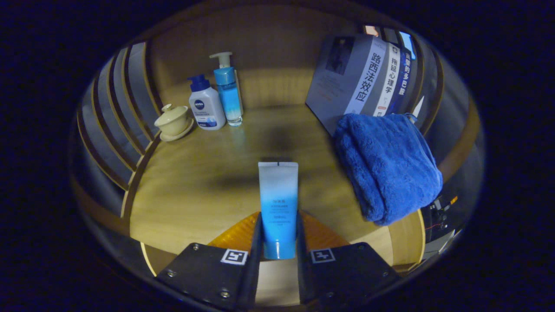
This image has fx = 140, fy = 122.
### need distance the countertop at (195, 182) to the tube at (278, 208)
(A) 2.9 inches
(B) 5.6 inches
B

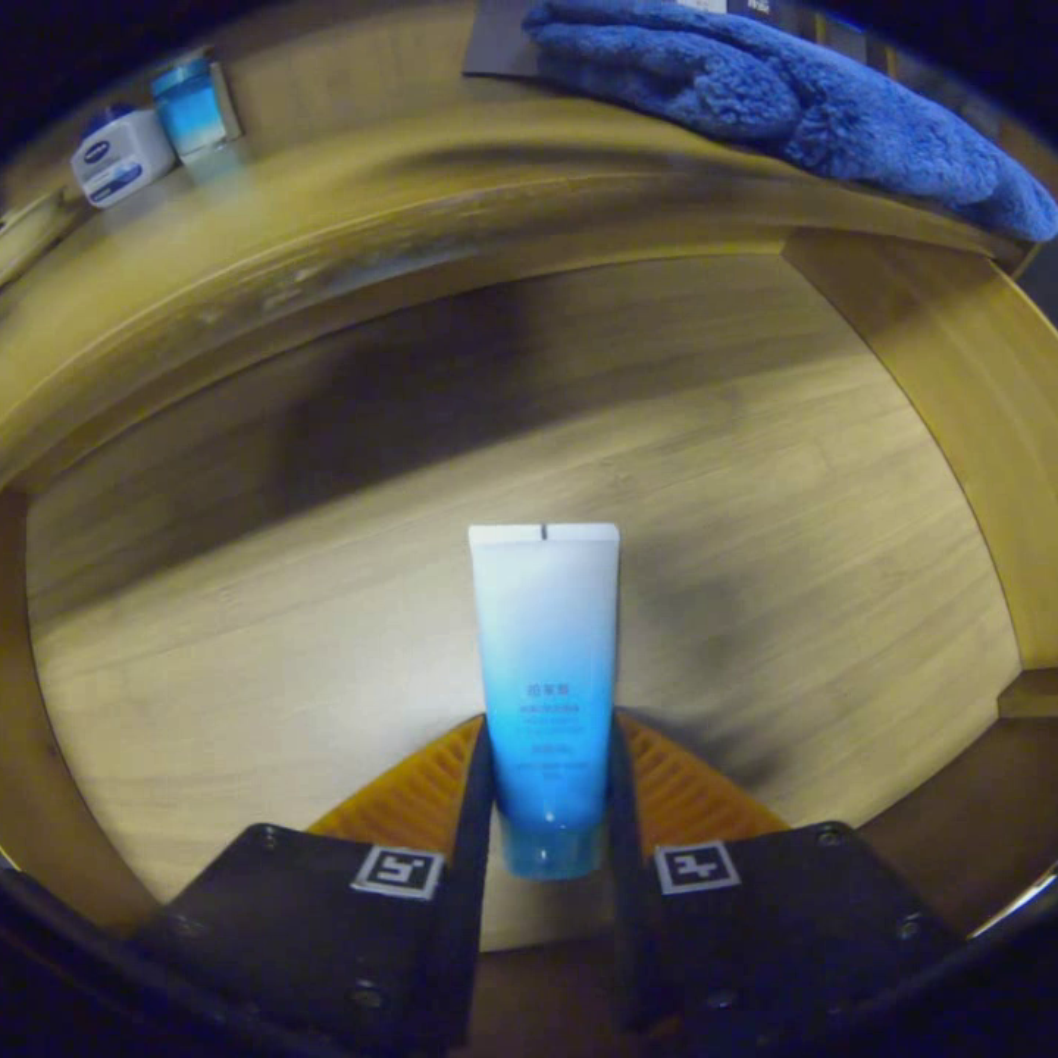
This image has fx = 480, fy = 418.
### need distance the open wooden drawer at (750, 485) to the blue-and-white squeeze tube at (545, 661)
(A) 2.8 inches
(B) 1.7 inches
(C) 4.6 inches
C

